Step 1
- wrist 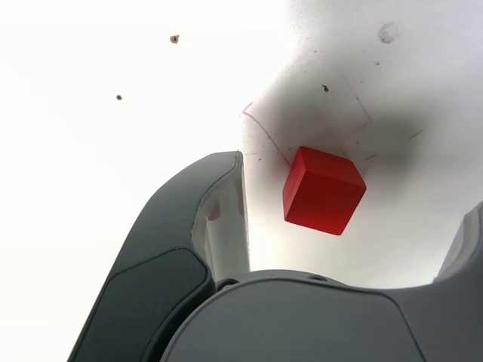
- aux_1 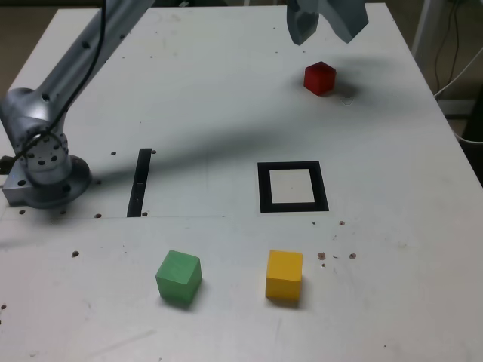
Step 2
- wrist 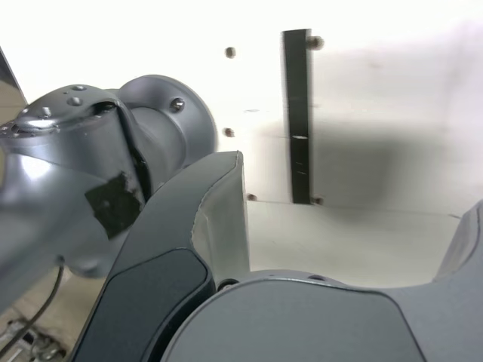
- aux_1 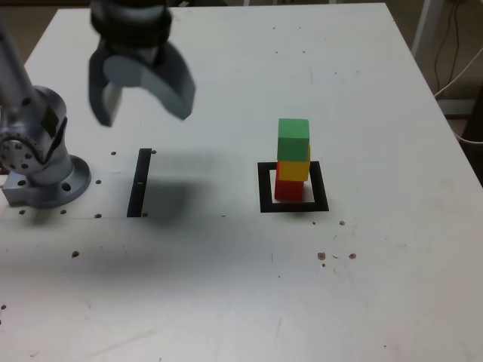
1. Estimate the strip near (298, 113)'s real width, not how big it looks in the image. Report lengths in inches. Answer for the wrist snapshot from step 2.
0.7 inches
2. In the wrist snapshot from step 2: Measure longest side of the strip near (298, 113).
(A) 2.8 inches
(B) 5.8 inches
B
